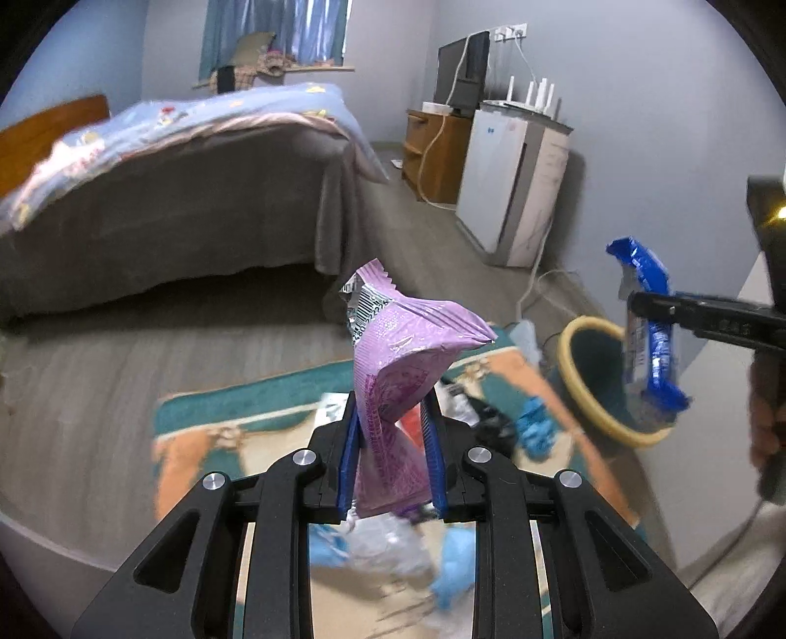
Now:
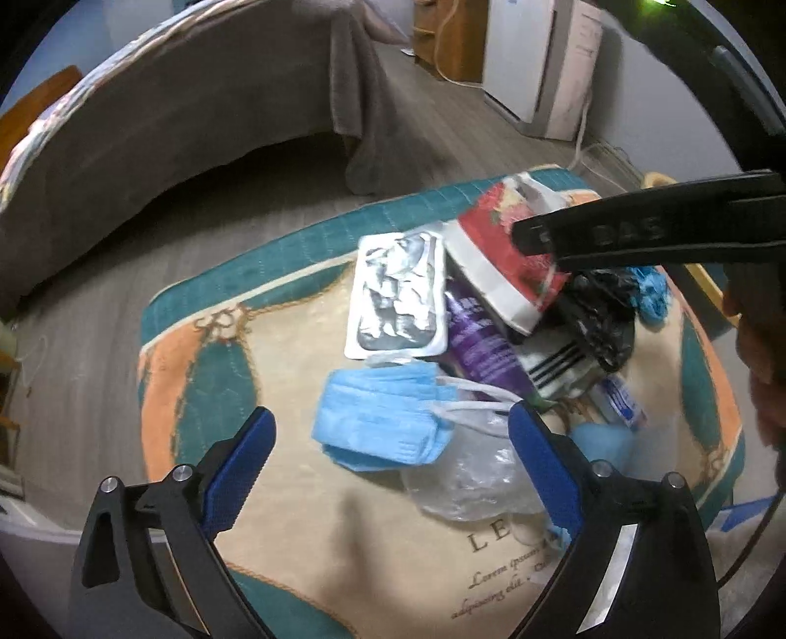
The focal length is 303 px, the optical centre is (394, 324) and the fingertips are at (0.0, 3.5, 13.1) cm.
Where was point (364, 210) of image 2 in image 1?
[329, 368]
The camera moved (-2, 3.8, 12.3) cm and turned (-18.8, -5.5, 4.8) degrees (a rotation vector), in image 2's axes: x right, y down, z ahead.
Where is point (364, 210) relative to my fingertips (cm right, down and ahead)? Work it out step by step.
Same point in image 1: (329, 368)
Lens distortion: too large to triangulate
Depth ≈ 25.4 cm
Right of the camera ≈ -2.6 cm
Down from the camera ≈ -10.1 cm
Offset = (right, down, depth) - fingertips = (-2.6, -10.1, 25.4) - (0.0, 3.5, 13.1) = (-2.6, -13.6, 12.3) cm
Between the fingers? no
